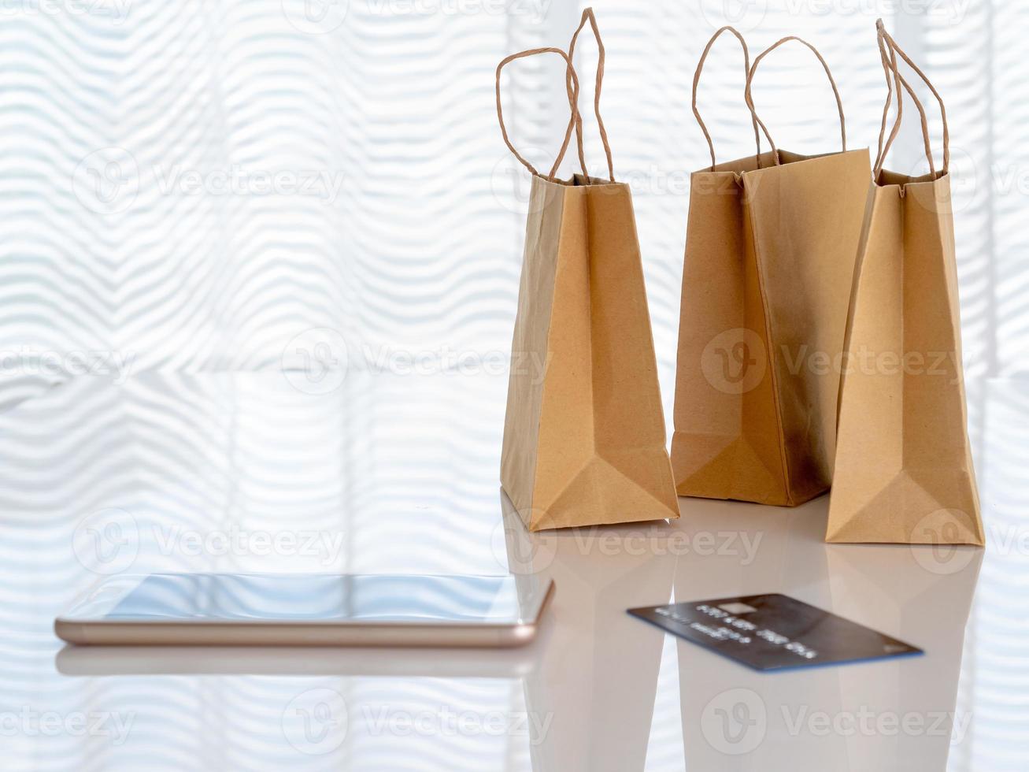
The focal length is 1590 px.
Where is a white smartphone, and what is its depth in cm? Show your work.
Pixel: (305, 610)
Edges: (54, 623), (545, 606)
Size in pixels = sqrt((545 - 54)^2 + (623 - 606)^2) = 491 px
Real size: about 14.8 cm
Distance from the camera = focal length * real size / size in pixels = 1590 * 14.8 / 491 = 47.9 cm
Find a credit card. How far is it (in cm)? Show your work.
Pixel: (773, 632)
Edges: (629, 611), (921, 651)
Size in pixels = sqrt((921 - 629)^2 + (651 - 611)^2) = 295 px
Real size: about 8.9 cm
Distance from the camera = focal length * real size / size in pixels = 1590 * 8.9 / 295 = 48.0 cm
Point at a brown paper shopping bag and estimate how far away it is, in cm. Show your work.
Pixel: (904, 360)
Edges: (895, 43), (904, 541)
Size in pixels = sqrt((904 - 895)^2 + (541 - 43)^2) = 498 px
Real size: about 18.0 cm
Distance from the camera = focal length * real size / size in pixels = 1590 * 18.0 / 498 = 57.5 cm
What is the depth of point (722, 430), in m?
0.639
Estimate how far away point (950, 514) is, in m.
0.571
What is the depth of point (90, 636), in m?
0.472
